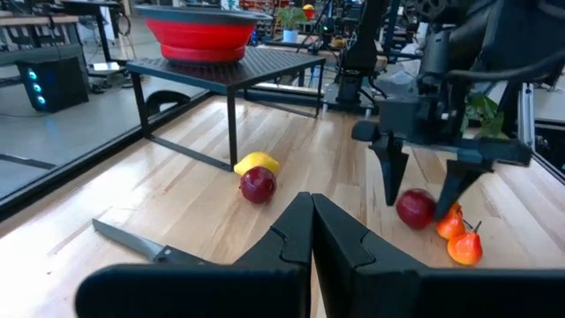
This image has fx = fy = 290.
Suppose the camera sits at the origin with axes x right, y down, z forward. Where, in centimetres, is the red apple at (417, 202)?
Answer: 16.2, 5.1, 34.8
